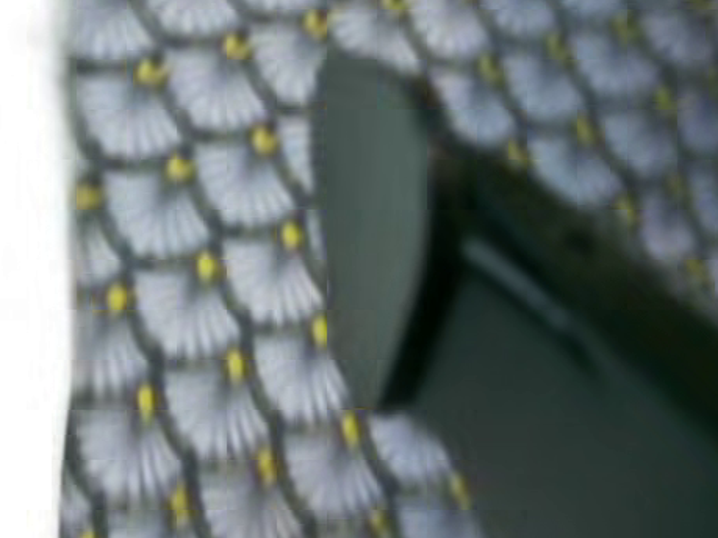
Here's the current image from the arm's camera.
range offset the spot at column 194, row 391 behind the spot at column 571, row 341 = 15.9 cm
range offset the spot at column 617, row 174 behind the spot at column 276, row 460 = 6.0 cm
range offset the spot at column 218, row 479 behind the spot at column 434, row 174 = 15.0 cm
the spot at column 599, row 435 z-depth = 7.5 cm
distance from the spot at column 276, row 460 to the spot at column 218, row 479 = 1.7 cm
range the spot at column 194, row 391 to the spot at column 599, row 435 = 17.4 cm
